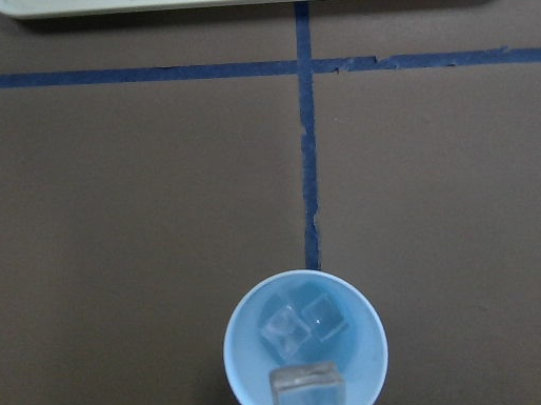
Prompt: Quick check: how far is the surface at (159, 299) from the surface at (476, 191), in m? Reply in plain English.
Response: Approximately 0.218 m.

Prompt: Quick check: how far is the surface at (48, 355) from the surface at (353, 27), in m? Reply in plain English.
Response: Approximately 0.298 m.

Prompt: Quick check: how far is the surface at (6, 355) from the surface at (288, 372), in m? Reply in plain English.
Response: Approximately 0.240 m.

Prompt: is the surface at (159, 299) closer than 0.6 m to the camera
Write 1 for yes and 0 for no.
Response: 1

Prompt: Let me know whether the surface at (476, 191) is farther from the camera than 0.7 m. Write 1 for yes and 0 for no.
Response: 0

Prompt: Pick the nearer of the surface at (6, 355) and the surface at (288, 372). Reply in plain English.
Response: the surface at (288, 372)

